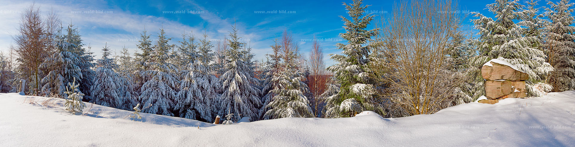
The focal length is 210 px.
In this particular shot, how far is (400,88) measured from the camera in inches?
384

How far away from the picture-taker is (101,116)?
4.81 m

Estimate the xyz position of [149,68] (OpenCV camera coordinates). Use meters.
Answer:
(-10.76, -0.36, 16.65)

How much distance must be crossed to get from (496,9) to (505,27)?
1.07 meters

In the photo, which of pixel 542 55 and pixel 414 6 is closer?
pixel 414 6

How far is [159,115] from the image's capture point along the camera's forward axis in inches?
230

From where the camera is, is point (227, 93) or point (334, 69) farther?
point (227, 93)

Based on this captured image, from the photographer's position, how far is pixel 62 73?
1514 cm

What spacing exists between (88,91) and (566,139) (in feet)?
78.7

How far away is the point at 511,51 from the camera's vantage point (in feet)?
35.4

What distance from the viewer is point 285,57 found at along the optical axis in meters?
17.4

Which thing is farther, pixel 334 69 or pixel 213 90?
pixel 213 90

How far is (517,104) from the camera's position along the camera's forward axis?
672cm

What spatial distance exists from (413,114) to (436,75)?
2186mm

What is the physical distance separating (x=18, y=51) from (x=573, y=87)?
37.8 meters

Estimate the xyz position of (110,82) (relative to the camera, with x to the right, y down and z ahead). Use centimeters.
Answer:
(-1305, 70, 1575)

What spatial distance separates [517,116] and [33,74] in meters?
26.6

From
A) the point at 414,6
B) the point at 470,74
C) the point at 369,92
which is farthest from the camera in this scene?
the point at 470,74

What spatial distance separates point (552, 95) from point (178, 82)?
2076 centimetres

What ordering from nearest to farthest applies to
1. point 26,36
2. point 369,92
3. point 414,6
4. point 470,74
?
point 414,6 < point 369,92 < point 470,74 < point 26,36

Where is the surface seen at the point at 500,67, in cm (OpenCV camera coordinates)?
(806, -24, 806)

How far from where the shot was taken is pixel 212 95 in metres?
16.9

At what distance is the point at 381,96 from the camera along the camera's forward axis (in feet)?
39.0
